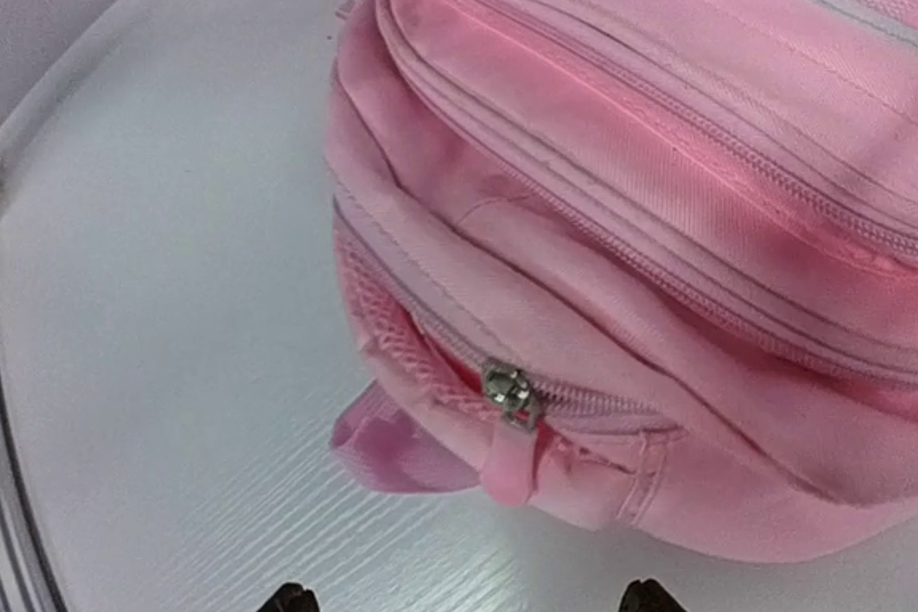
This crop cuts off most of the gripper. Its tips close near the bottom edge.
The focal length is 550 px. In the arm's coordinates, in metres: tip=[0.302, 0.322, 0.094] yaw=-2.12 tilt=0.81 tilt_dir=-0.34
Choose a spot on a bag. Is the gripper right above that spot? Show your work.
Bag: at (662, 220)
Where the gripper would land: (540, 560)
Error right in the image ≈ 0.039 m
Error up in the image ≈ 0.079 m
Image right, in the arm's axes = (cos(yaw), sin(yaw)) = (cos(-2.12), sin(-2.12)) = (-0.522, -0.853)
Image up, in the arm's axes = (-sin(yaw), cos(yaw)) = (0.853, -0.522)
Move = error right · image right + error up · image up = 0.039 · (-0.522, -0.853) + 0.079 · (0.853, -0.522) = (0.047, -0.075) m
New position = tip + move = (0.302, 0.322) + (0.047, -0.075) = (0.349, 0.247) m
Distance to move = √(0.047² + (-0.075)²) = 0.089 m
Lined up (within 0.02 m)? 0.089 ≥ 0.02, so no
